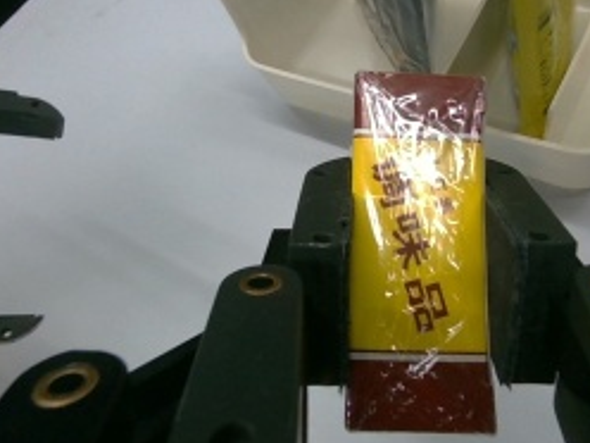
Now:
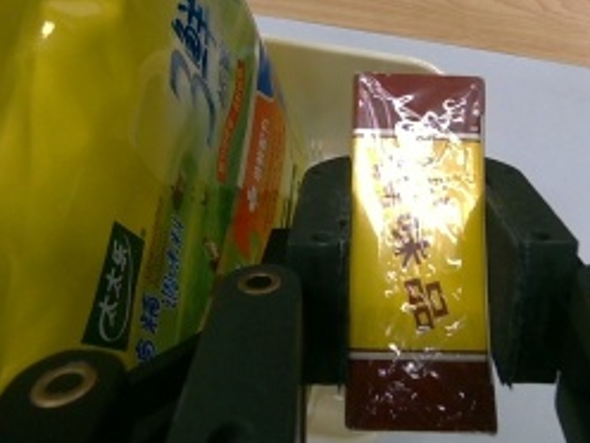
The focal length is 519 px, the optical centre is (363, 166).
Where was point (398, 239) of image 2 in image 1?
moved
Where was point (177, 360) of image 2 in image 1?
on the gripper
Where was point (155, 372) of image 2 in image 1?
on the gripper
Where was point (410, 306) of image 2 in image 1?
moved
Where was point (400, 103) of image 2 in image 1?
moved
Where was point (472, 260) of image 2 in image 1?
moved
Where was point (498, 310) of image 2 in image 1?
on the gripper
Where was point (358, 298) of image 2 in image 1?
moved
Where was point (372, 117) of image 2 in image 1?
moved
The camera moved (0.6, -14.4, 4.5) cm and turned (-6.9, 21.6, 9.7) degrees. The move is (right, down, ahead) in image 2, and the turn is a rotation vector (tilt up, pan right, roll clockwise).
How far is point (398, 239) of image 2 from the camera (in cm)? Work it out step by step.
In image 1: it moved, so can't triangulate
Depth ≈ 9.0 cm
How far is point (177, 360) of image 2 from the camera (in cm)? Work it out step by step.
In image 1: it moves with the camera, so can't triangulate
Depth ≈ 6.7 cm
